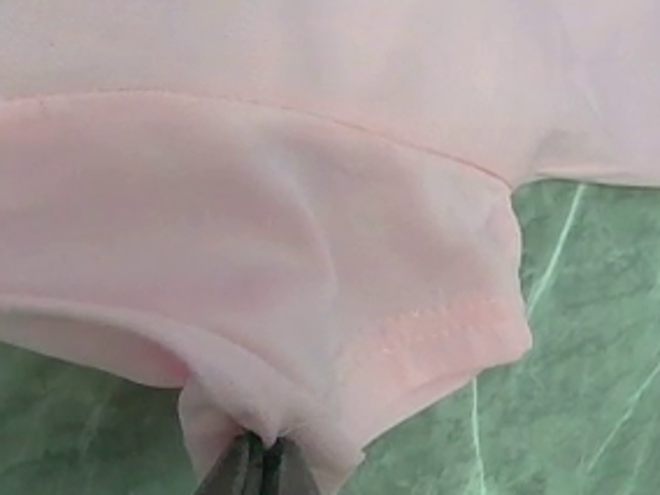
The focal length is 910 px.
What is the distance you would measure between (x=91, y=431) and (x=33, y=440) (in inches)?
0.51

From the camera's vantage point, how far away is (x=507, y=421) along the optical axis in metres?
0.270

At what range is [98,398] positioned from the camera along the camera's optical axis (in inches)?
7.80

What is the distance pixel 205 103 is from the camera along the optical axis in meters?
0.197

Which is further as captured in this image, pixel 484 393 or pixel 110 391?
pixel 484 393

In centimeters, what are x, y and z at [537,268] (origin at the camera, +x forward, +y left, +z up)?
(26.8, -6.0, -0.6)

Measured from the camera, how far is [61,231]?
183 millimetres

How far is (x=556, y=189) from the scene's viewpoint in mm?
267

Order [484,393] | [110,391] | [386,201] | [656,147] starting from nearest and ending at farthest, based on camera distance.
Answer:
[110,391], [386,201], [484,393], [656,147]

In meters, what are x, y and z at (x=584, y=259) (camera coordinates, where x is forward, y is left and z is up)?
(0.278, -0.077, -0.004)

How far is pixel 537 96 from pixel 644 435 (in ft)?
0.421

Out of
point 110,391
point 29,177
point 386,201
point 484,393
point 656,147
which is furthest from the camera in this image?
point 656,147

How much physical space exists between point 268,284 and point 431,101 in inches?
2.61

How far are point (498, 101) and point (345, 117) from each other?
0.052 meters

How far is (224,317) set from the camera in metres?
0.199

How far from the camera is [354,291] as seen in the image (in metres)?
0.222

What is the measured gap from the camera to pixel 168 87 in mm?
194

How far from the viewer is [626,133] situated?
0.279 m

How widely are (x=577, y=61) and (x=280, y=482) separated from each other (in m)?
0.183

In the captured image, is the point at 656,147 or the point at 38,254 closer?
the point at 38,254

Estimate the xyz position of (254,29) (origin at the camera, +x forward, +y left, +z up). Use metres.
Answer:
(0.206, 0.017, 0.048)

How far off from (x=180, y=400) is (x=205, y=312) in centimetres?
2.0

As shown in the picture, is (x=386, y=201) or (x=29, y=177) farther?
(x=386, y=201)
